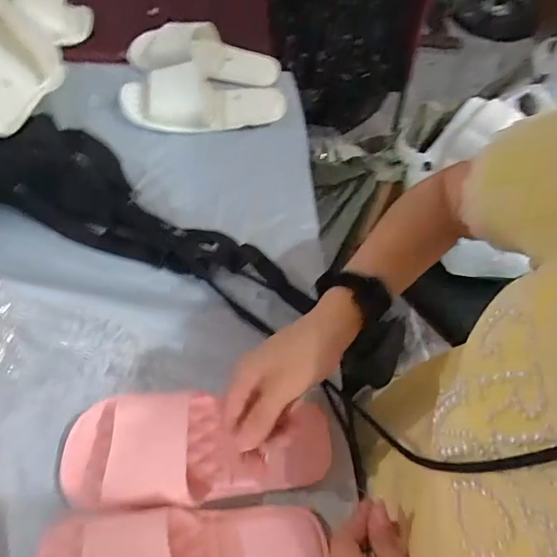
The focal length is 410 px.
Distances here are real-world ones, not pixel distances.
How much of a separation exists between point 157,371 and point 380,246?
0.247 m

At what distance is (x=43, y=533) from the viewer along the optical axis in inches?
11.98

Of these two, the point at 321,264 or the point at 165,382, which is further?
the point at 321,264

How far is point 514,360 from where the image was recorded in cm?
21.9

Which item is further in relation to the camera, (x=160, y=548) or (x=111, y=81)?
(x=111, y=81)

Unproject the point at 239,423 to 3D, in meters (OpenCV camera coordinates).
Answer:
(-0.030, 0.113, 0.305)

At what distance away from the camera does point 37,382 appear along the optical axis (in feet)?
1.190

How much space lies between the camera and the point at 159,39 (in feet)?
2.206

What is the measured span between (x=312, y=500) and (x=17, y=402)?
0.285 m

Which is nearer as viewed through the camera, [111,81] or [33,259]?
[33,259]

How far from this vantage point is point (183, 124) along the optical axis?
600 mm

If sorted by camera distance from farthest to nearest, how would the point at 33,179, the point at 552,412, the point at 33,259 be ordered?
the point at 33,179, the point at 33,259, the point at 552,412

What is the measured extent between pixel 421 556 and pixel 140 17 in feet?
2.956

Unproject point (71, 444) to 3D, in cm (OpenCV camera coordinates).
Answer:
(-18.3, 14.7, 33.3)

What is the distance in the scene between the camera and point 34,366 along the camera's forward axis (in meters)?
0.368

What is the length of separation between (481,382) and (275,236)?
32.7 centimetres

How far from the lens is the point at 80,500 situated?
0.315m

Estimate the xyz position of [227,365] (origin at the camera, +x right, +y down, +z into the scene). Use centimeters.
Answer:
(-5.1, 8.7, 39.7)

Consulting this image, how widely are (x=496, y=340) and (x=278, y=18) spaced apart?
96.8cm

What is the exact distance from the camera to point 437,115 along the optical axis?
2.131ft

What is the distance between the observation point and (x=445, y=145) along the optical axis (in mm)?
642

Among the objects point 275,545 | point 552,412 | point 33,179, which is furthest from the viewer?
point 33,179

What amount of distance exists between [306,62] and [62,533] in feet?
3.560
